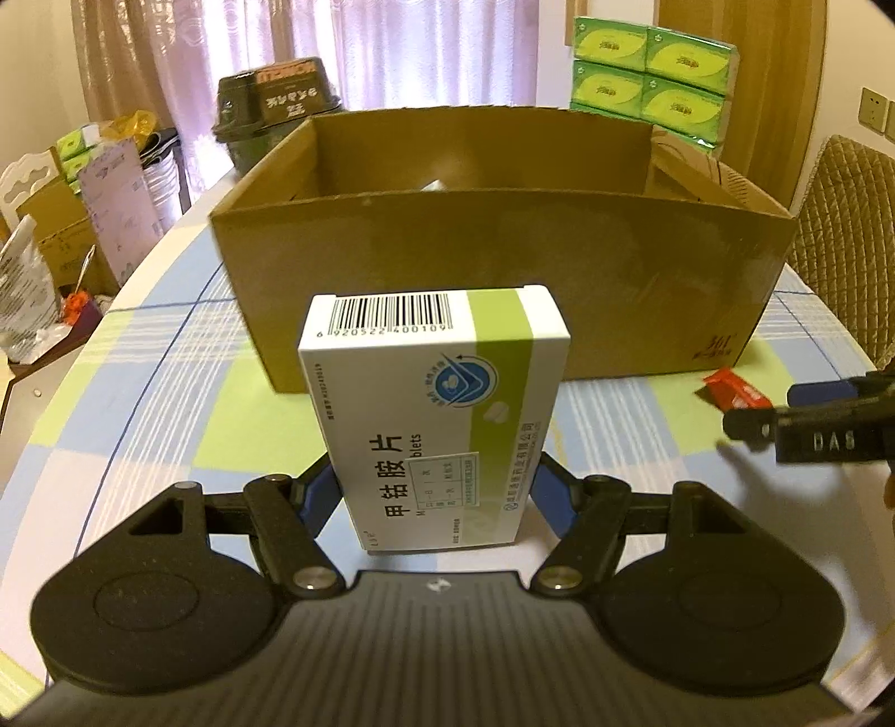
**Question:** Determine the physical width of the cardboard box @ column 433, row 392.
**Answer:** roughly 6.4cm

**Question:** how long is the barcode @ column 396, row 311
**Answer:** roughly 3.0cm

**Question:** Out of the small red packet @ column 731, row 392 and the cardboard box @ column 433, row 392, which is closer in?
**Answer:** the cardboard box

